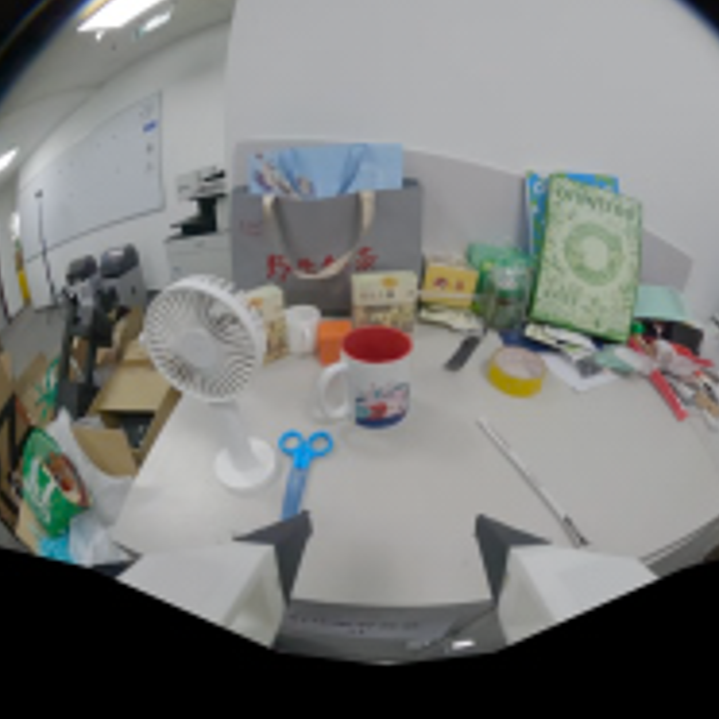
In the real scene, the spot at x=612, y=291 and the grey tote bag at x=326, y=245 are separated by 0.51 m, point to point.
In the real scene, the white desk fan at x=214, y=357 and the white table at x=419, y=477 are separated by 0.23 m, point to point.
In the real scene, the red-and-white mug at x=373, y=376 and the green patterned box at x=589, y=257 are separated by 0.46 m, point to point.
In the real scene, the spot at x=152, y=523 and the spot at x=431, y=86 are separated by 0.80 m, point to point.
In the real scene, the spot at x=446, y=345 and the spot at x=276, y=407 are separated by 0.29 m, point to point.
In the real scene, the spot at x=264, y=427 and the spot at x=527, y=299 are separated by 0.48 m, point to point.
